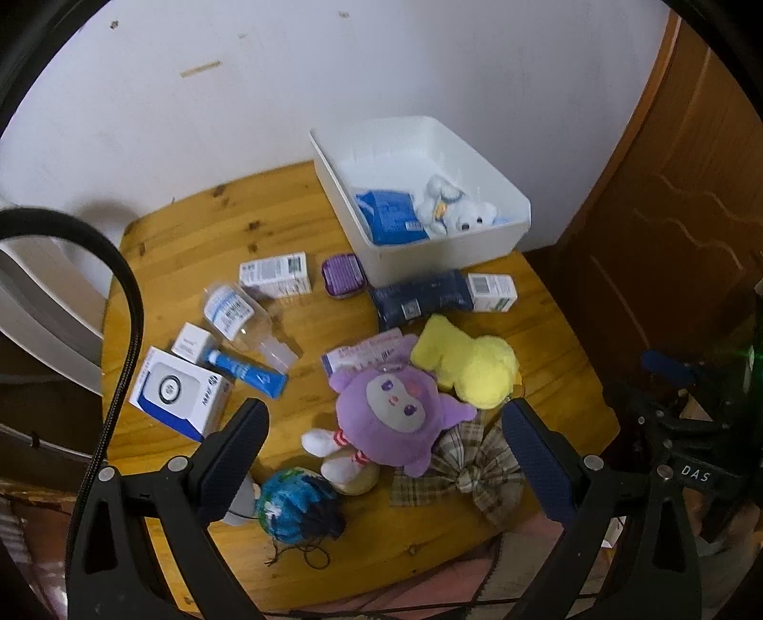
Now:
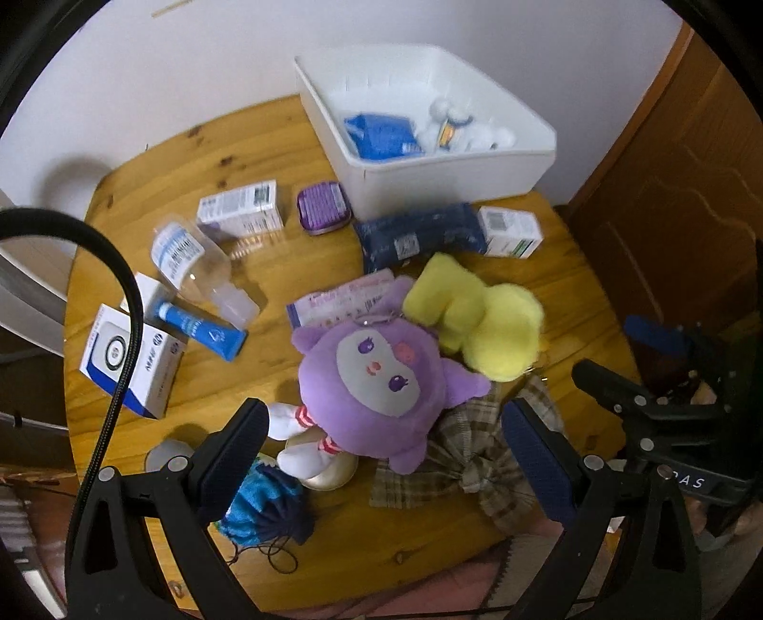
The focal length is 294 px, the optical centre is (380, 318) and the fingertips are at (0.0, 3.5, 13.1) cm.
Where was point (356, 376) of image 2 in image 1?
[381, 406]
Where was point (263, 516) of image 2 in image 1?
[308, 517]
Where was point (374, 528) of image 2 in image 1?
[392, 525]
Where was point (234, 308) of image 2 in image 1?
[279, 357]
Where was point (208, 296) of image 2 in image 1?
[255, 347]
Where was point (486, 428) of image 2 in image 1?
[475, 444]
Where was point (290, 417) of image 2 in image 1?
[328, 439]
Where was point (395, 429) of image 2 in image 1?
[409, 443]
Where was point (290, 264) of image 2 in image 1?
[319, 322]
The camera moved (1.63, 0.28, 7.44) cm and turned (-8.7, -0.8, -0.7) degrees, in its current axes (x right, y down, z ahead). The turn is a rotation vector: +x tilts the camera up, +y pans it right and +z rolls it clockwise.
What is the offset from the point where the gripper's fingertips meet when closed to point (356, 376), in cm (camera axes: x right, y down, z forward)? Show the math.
Match in image 1: (381, 406)
Lens distortion: small
Without the rotation = (381, 406) rotated by (8.7, 0.8, 0.7) degrees = (384, 359)
Parallax in x = 384 - 356 = 28 px
Pixels from centre = 384 - 380 = 4 px
Depth = (focal length · move right - pixels from centre · move ahead) / parallax = (294 · 1.63 - 4 · 7.44) / 28 = (479.22 - 29.76) / 28 = 449.46 / 28 = 16.1 cm
Right of the camera = (x - centre x) · depth / focal length = (356 - 380) · 16.1 / 294 = -1.3 cm
Down from the camera = (y - centre y) · depth / focal length = (376 - 318) · 16.1 / 294 = 3.2 cm
Offset = (right, down, depth) - fingertips = (-1.3, 3.2, 16.1) - (0.0, 3.5, 13.1) = (-1.3, -0.3, 3.0) cm
Is that point where the fingertips would close? no
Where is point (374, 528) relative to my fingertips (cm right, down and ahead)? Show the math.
Match in image 1: (392, 525)
Lens distortion: too large to triangulate
Estimated depth ≈ 17.6 cm
Right of the camera ≈ -0.5 cm
Down from the camera ≈ 15.4 cm
Offset = (right, down, depth) - fingertips = (-0.5, 15.4, 17.6) - (0.0, 3.5, 13.1) = (-0.5, 11.9, 4.5) cm
Is that point where the fingertips would close? no
